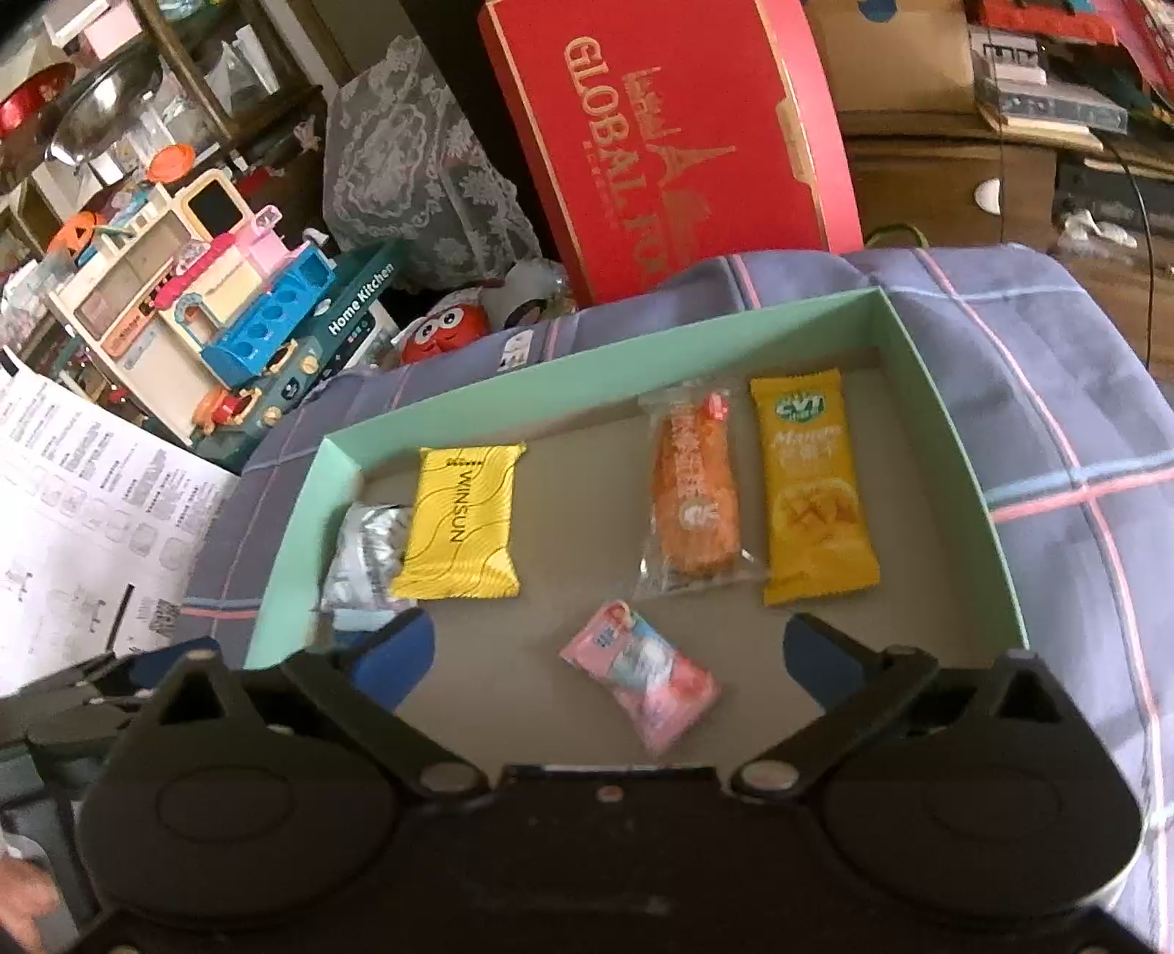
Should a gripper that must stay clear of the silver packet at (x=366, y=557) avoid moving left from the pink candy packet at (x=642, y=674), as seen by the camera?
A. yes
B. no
A
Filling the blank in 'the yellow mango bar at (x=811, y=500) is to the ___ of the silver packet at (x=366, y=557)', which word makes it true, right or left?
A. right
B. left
A
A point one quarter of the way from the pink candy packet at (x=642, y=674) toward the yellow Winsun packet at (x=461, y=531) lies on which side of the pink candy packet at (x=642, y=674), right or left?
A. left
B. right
A
